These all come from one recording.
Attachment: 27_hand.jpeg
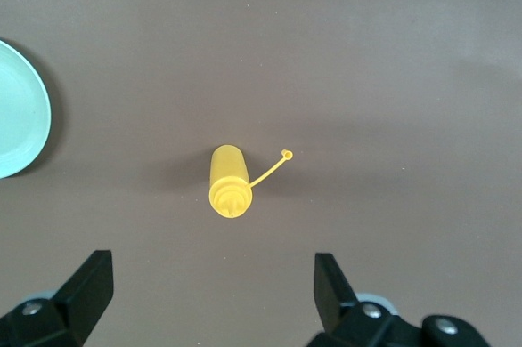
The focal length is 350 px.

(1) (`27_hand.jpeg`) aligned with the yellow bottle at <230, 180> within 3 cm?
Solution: yes
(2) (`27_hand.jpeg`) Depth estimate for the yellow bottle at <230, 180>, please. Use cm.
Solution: about 37.5 cm
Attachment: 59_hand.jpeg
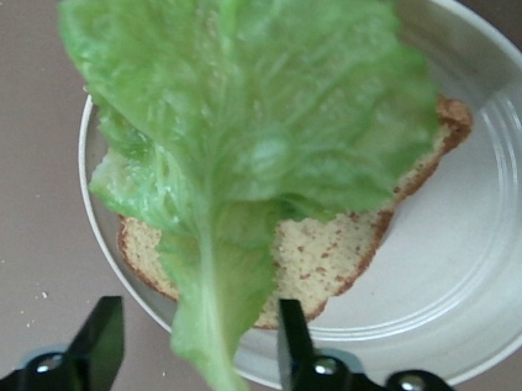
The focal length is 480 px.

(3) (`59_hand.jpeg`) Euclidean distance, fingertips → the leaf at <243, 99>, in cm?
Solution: about 7.9 cm
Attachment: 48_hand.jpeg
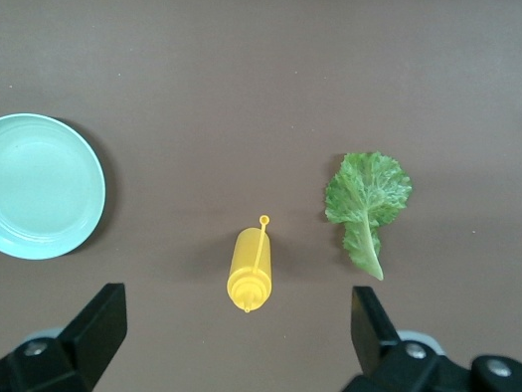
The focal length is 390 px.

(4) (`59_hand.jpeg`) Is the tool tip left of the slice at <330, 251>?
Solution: yes
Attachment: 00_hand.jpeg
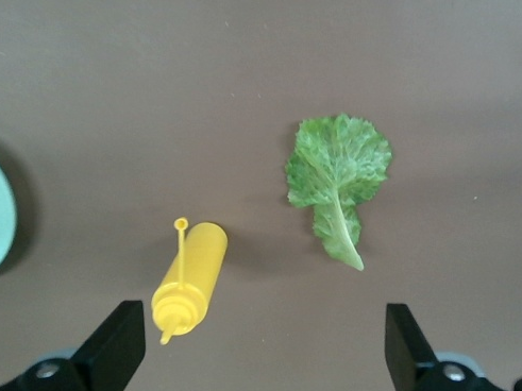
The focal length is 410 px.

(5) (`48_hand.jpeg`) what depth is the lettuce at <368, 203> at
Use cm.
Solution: about 52.4 cm
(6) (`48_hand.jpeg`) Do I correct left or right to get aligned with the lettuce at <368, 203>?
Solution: right
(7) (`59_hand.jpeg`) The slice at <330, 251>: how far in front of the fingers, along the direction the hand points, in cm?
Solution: about 3.2 cm
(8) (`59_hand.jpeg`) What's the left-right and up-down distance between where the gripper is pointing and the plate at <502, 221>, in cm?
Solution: right: 11.4 cm and up: 3.0 cm
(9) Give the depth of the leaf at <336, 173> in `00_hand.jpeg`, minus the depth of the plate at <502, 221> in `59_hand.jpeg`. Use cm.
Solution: 26.8 cm
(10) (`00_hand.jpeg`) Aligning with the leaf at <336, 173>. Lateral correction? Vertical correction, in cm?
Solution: right: 5.8 cm and up: 1.5 cm
